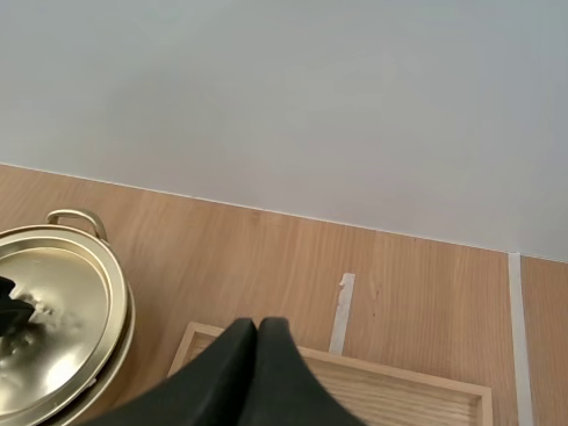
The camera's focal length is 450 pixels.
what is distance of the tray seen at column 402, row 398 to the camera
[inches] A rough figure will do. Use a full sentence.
The depth of the tray seen at column 402, row 398 is 14 in.

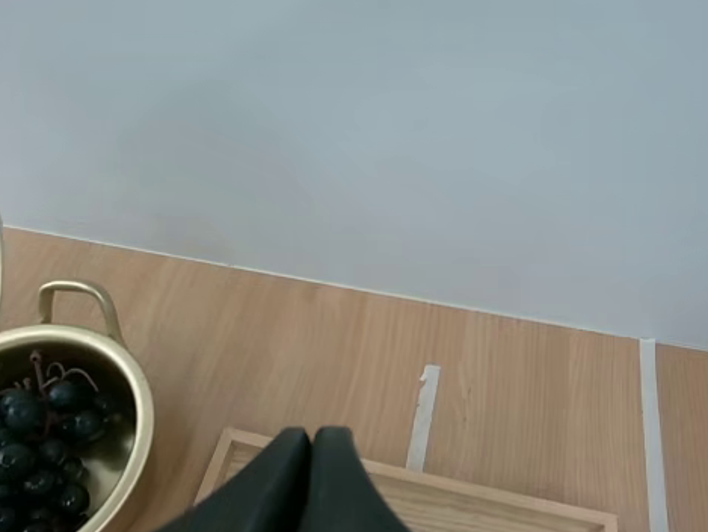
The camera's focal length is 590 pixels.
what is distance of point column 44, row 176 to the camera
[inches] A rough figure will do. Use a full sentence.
The depth of point column 44, row 176 is 19 in.

